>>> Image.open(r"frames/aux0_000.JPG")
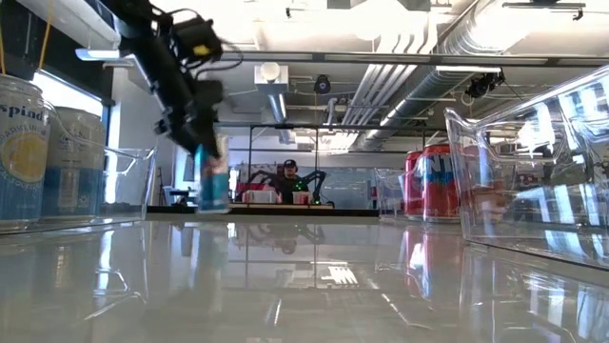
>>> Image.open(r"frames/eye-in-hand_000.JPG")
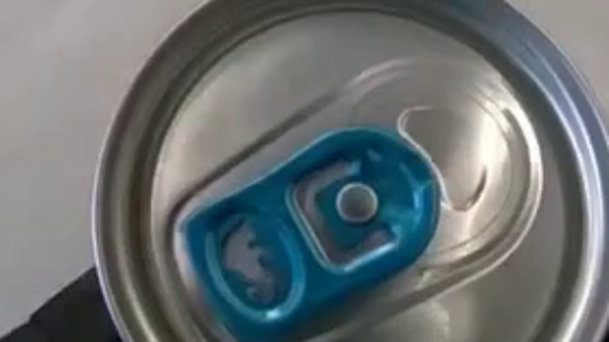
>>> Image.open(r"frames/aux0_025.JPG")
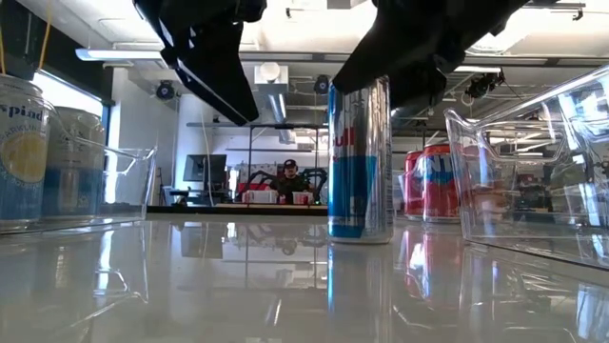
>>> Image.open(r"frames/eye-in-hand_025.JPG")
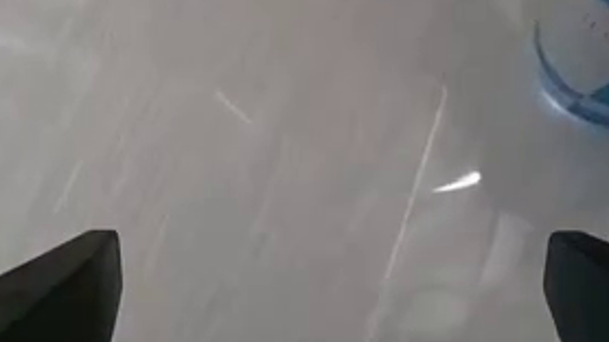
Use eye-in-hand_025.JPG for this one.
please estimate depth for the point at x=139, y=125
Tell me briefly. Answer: Somewhere near 24.3 cm.
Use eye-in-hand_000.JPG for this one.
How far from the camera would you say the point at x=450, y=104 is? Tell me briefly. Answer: Its depth is about 8.0 cm.
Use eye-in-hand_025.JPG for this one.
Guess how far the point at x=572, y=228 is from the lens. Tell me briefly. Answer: The point at x=572, y=228 sits about 21.7 cm away.
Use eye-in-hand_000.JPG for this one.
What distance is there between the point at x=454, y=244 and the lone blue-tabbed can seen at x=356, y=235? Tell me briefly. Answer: That's roughly 1.1 cm.
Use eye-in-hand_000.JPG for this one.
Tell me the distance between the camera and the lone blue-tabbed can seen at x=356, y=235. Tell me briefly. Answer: Somewhere near 7.6 cm.
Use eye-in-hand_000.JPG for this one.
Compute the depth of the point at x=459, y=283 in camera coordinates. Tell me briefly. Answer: That's 7.7 cm.
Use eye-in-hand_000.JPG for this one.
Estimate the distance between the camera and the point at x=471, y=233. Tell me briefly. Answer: 7.7 cm, roughly.
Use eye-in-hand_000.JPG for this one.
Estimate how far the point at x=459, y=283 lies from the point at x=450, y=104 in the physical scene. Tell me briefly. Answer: I get 2.0 cm.
